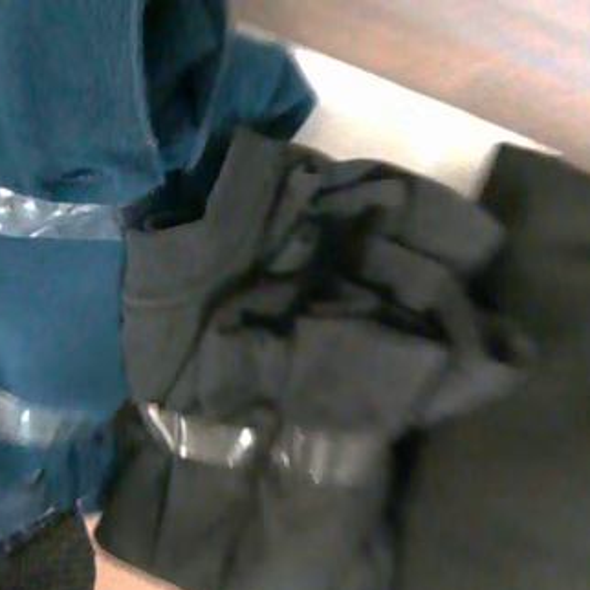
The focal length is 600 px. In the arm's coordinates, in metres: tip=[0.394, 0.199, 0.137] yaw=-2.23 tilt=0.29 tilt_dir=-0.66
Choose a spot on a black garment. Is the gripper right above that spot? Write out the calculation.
Black garment: at (554, 479)
Where the gripper would land: (376, 413)
Gap right in the picture ≈ 0.050 m
Gap up in the picture ≈ -0.018 m
Picture right, in the arm's axes = (cos(yaw), sin(yaw)) = (cos(-2.23), sin(-2.23)) = (-0.612, -0.790)
Picture up, in the arm's axes = (-sin(yaw), cos(yaw)) = (0.790, -0.612)
Move = gap right * picture right + gap up * picture up = 0.050 * (-0.612, -0.790) + (-0.018) * (0.790, -0.612) = (-0.045, -0.028) m
Target = tip + move = (0.394, 0.199) + (-0.045, -0.028) = (0.349, 0.171) m
Length of the move = sqrt((-0.045)^2 + (-0.028)^2) = 0.053 m
Lined up (within 0.02 m)? 0.053 >= 0.02, so no
